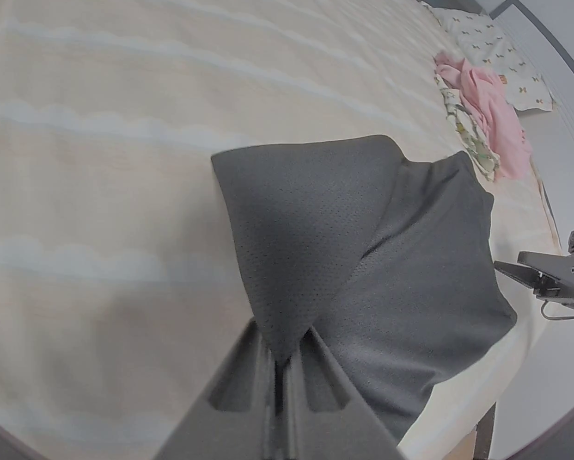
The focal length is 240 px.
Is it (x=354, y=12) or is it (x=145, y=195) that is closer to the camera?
(x=145, y=195)

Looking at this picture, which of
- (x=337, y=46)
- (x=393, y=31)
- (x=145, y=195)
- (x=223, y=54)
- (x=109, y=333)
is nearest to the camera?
(x=109, y=333)

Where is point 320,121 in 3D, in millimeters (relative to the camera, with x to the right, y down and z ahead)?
(28, -87, 183)

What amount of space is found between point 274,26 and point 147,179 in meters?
0.207

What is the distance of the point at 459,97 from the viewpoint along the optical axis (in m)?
0.362

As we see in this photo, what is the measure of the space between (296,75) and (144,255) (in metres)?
0.185

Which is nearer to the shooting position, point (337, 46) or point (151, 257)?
point (151, 257)

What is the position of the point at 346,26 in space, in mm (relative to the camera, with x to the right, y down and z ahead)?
(90, -287, 265)

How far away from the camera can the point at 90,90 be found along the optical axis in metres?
0.102

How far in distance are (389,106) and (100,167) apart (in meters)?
0.286

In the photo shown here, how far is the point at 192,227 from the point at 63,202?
68mm

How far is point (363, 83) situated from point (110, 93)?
248 mm

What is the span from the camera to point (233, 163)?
0.133 meters

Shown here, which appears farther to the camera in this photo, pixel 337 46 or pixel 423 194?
pixel 337 46

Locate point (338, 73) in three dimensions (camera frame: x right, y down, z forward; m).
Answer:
(0.055, -0.161, 0.215)

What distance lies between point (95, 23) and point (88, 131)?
0.348ft

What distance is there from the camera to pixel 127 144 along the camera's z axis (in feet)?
0.360

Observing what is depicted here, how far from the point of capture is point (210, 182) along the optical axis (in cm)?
12.9

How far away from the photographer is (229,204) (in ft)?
0.413

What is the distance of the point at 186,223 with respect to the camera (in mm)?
118

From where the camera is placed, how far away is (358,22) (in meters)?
0.294

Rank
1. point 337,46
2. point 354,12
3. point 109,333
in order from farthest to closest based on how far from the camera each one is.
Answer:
point 354,12, point 337,46, point 109,333

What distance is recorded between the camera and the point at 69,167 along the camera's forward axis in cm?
9.2
